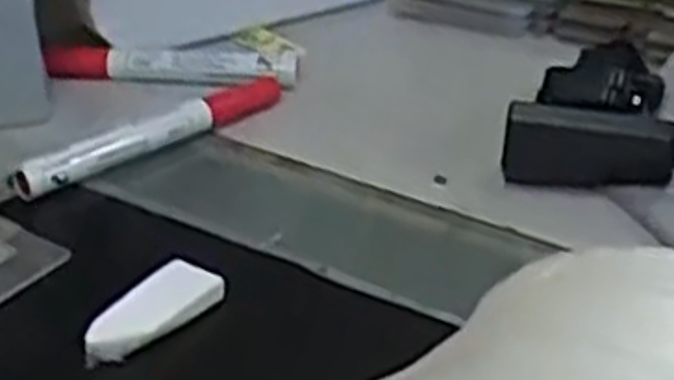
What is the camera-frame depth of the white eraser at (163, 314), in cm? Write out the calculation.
Edges: (85, 363), (222, 277)
Physical size across the line of sight: about 5.8 cm
Apparent size = sqrt((222 - 85)^2 + (363 - 277)^2) = 162 px
Focal length: about 1180 px
Depth = focal length * physical size / apparent size = 1180 * 5.8 / 162 = 42.2 cm
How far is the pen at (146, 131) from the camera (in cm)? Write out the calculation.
Edges: (11, 188), (281, 87)
Physical size across the line of sight: about 13.4 cm
Apparent size = sqrt((281 - 11)^2 + (188 - 87)^2) = 288 px
Depth = focal length * physical size / apparent size = 1180 * 13.4 / 288 = 54.9 cm
